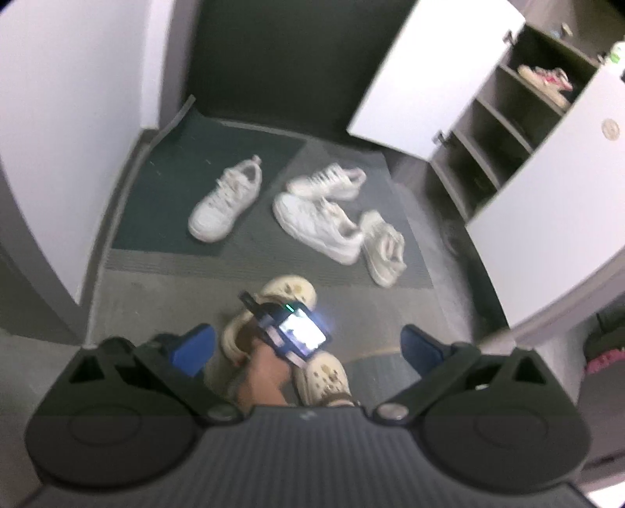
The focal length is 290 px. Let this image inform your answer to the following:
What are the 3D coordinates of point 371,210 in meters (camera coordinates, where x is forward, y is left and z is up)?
(1.006, -0.218, 0.178)

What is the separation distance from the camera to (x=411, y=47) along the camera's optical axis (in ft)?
2.209

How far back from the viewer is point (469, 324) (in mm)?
881

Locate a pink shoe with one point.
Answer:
(547, 80)

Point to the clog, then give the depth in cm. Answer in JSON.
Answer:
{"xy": [289, 291], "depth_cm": 63.4}

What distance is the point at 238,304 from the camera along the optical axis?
25.38 inches

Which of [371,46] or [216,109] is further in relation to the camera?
[216,109]

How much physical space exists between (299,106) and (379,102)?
32.8 centimetres

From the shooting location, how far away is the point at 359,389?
0.627 m

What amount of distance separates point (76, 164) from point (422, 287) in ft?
3.215

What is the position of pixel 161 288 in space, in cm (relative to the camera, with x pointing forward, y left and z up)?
(59.3, 33.5, -6.5)

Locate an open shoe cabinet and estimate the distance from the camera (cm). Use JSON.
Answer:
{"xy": [492, 129], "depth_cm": 93.4}

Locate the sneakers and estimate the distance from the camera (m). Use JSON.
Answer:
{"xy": [227, 203], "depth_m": 0.694}

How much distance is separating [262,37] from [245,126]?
375mm

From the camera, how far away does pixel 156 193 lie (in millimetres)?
724

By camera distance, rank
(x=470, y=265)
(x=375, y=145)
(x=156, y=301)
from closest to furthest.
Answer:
(x=156, y=301) < (x=470, y=265) < (x=375, y=145)

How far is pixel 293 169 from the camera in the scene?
0.990 meters

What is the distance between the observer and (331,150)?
1139 mm

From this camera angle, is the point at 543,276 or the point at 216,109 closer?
the point at 543,276

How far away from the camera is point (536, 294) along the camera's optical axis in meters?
0.618

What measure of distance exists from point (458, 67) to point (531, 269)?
69.1 cm

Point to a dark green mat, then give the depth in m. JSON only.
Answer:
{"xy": [211, 164], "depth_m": 0.864}
